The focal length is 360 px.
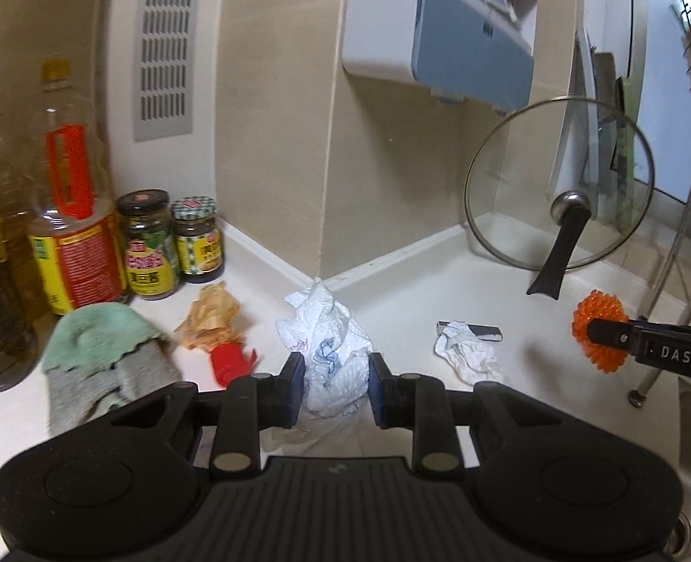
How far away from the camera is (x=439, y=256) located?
518mm

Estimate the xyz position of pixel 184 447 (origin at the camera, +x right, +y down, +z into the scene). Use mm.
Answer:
(-38, 39, 71)

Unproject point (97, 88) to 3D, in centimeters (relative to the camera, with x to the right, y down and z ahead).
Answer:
(-28.2, -21.8, 28.9)

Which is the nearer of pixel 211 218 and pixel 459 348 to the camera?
pixel 459 348

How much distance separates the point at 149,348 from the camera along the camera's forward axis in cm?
27.8

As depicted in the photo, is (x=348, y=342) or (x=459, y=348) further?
(x=459, y=348)

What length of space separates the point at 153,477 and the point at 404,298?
1.392 feet

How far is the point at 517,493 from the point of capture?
4.9cm

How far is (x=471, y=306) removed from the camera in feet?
1.515

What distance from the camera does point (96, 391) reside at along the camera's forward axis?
0.234 metres

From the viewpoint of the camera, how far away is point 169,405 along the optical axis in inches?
3.13

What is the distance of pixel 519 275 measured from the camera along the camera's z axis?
0.563 metres

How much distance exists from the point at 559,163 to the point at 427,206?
34.4 centimetres

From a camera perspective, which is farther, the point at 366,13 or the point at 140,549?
the point at 366,13

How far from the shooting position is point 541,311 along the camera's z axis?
0.471 meters

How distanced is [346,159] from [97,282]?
0.292m

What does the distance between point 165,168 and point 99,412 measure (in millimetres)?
309

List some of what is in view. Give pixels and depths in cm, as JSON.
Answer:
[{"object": "vent grille", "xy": [165, 52], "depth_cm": 32.3}, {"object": "oil bottles", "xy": [72, 186], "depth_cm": 26.4}, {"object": "white table", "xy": [407, 300], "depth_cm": 45.6}]
